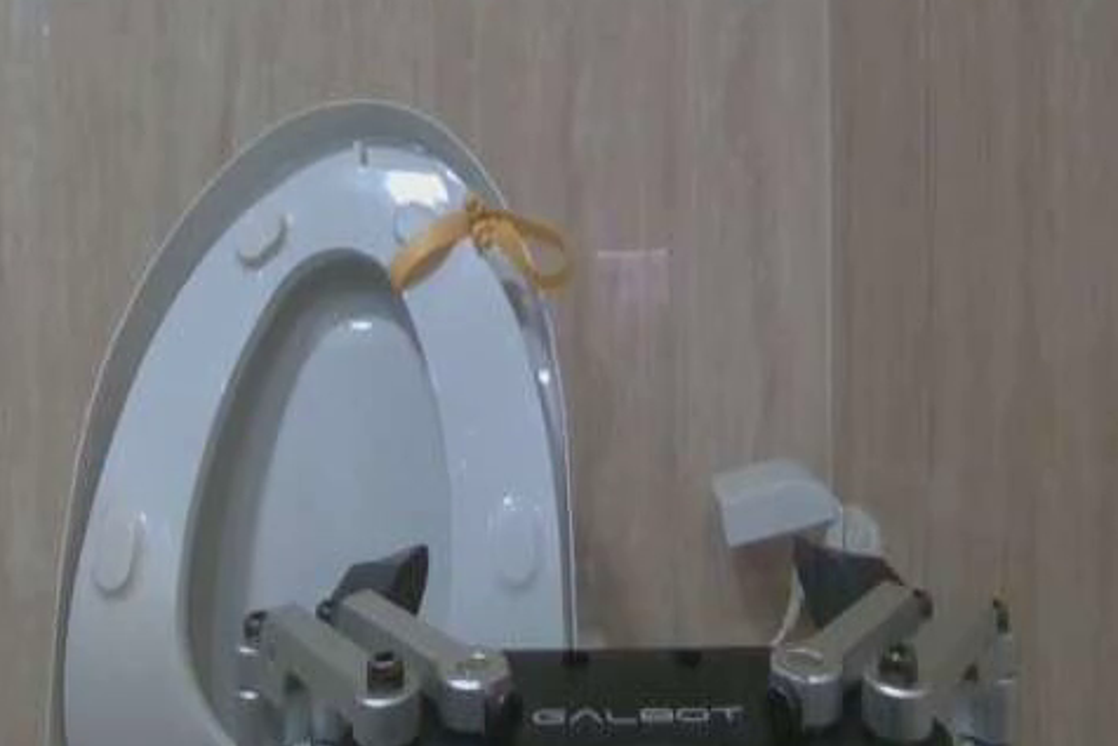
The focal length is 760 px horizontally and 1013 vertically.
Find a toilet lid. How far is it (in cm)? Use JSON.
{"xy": [300, 417], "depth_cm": 64.2}
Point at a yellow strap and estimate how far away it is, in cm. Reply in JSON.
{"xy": [488, 227], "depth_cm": 61.4}
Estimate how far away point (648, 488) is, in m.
0.90
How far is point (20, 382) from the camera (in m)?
0.90
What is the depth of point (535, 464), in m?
0.57
